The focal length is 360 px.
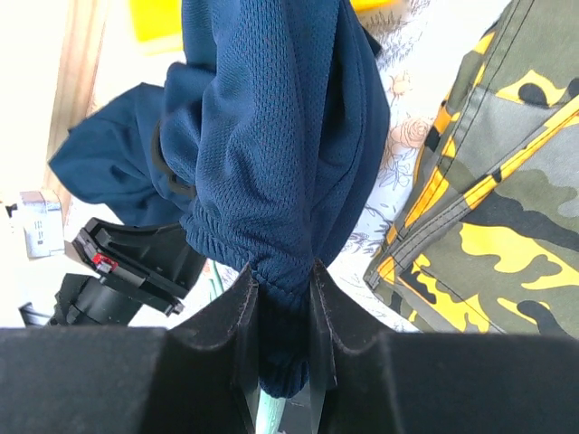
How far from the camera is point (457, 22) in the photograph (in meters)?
0.251

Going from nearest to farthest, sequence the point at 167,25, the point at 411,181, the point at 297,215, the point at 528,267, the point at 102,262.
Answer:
the point at 297,215, the point at 528,267, the point at 102,262, the point at 411,181, the point at 167,25

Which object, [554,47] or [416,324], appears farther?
[416,324]

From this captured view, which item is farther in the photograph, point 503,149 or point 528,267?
point 528,267

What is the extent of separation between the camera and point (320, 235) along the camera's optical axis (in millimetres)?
143

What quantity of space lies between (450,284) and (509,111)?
0.129 m

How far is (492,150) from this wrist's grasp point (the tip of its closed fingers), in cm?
17.0

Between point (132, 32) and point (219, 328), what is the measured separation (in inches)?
12.93

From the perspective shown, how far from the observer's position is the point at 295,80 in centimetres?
11.6

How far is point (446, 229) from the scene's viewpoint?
26.0 cm

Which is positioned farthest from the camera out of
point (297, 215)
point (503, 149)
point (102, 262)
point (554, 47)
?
point (102, 262)

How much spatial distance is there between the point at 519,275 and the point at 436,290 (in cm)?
5.8

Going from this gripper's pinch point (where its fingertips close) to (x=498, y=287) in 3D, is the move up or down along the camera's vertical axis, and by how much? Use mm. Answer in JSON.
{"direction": "down", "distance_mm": 30}

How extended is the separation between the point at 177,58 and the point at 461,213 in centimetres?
31.7

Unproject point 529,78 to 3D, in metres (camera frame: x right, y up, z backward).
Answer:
(0.142, 0.084, -0.207)

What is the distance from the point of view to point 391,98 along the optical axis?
28.7 cm

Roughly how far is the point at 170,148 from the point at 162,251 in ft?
0.581

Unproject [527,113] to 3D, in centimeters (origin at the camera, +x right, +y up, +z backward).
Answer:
(14.6, 6.6, -21.5)

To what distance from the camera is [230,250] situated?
0.131m

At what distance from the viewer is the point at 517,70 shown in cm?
20.7

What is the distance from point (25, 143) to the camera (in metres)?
0.551

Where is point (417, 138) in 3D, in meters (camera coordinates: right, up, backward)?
(0.103, 0.067, -0.287)

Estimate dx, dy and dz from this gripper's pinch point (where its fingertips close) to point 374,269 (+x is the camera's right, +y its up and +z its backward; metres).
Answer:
(0.076, -0.024, -0.162)

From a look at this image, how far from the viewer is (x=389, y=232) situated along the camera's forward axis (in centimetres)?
30.5

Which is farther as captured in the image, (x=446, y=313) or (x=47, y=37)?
(x=47, y=37)

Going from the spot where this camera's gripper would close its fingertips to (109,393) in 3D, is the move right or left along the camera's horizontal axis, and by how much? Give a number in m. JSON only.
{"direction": "left", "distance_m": 0.017}

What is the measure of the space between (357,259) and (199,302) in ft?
0.867
